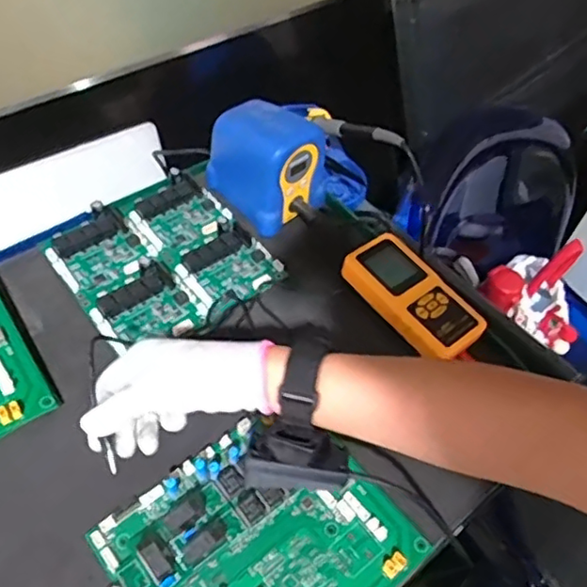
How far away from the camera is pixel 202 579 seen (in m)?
0.446

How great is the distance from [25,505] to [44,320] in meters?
0.177

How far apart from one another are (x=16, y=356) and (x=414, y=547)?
364 millimetres

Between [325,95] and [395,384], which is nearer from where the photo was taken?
[395,384]

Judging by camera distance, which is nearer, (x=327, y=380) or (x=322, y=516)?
(x=327, y=380)

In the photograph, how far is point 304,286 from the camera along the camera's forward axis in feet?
2.049

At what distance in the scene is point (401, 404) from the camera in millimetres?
369

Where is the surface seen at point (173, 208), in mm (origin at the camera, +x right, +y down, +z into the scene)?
(-131, -93, 666)

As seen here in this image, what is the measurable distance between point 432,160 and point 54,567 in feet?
3.079

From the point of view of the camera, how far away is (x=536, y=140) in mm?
926

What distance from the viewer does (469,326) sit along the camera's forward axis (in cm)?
57.7

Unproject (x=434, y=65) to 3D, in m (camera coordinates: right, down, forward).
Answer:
(0.233, -0.378, 1.011)

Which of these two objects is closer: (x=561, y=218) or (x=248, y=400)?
(x=248, y=400)

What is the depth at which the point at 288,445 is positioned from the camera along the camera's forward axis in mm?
391

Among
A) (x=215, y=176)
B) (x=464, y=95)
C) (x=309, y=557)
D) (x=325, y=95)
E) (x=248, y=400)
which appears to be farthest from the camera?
(x=325, y=95)

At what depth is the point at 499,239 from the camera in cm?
106.7

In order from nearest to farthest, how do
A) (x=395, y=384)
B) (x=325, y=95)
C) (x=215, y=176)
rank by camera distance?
(x=395, y=384) < (x=215, y=176) < (x=325, y=95)

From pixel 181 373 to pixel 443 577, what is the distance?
0.767 meters

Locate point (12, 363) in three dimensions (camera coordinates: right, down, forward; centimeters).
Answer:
(-23.9, 6.0, 52.1)

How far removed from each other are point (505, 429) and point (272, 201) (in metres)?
0.357

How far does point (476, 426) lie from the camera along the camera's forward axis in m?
0.346

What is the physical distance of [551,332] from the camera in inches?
38.60

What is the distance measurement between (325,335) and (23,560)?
0.312 metres
